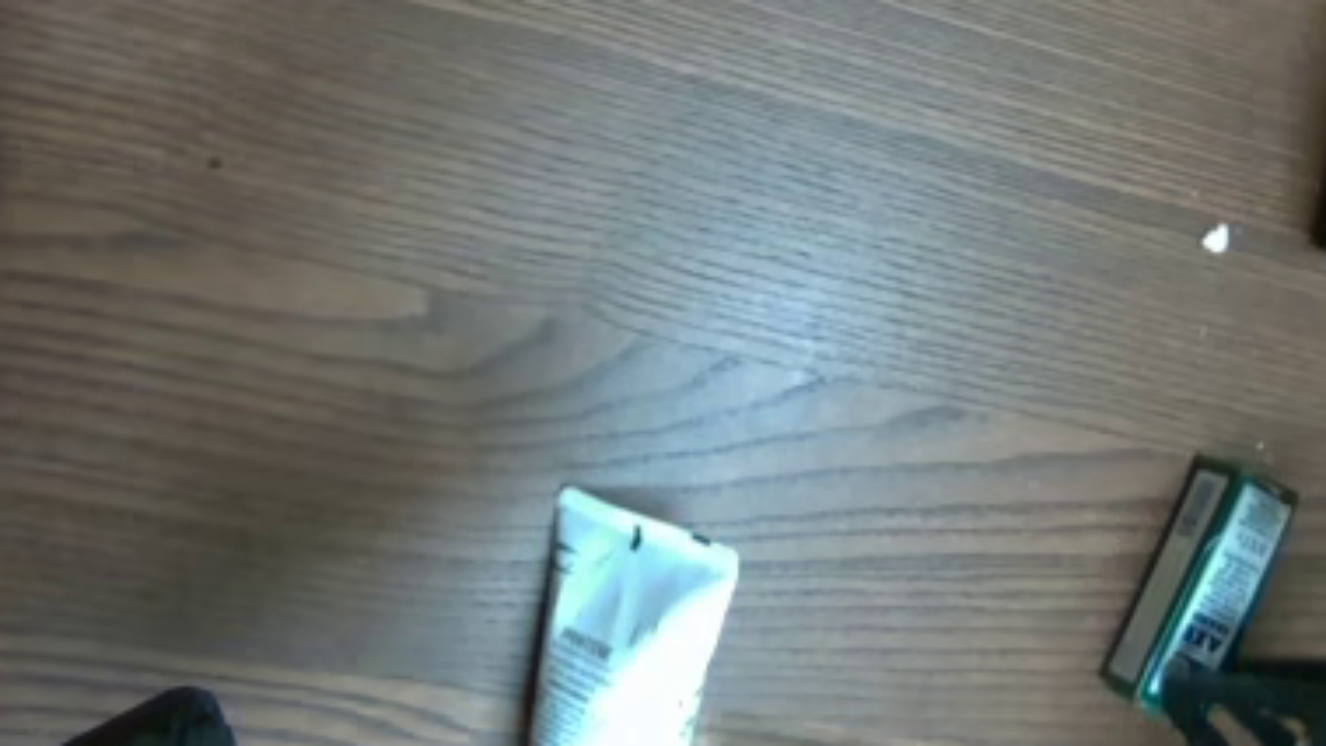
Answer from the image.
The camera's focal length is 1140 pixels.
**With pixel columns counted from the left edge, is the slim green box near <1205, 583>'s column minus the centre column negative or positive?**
positive

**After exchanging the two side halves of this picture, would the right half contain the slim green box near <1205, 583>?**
no

